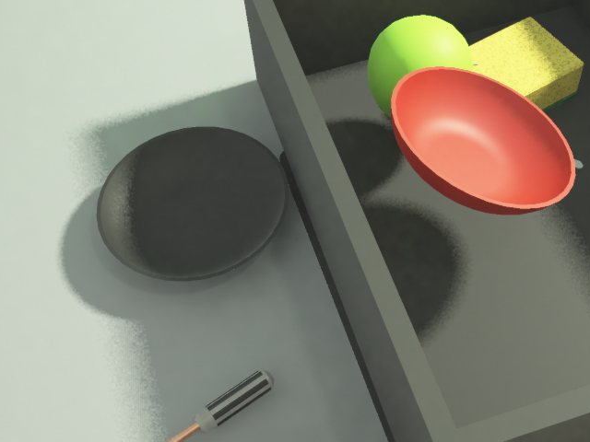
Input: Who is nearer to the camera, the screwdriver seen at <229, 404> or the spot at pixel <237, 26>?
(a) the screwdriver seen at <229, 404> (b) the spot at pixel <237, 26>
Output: (a)
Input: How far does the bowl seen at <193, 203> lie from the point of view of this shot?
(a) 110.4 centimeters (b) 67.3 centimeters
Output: (b)
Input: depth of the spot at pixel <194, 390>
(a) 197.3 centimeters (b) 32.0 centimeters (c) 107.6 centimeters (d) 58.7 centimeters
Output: (d)
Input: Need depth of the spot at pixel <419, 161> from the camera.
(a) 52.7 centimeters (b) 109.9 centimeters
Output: (a)
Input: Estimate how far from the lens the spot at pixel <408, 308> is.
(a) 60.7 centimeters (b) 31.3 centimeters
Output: (a)
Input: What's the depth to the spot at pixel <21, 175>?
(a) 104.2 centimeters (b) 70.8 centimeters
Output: (b)
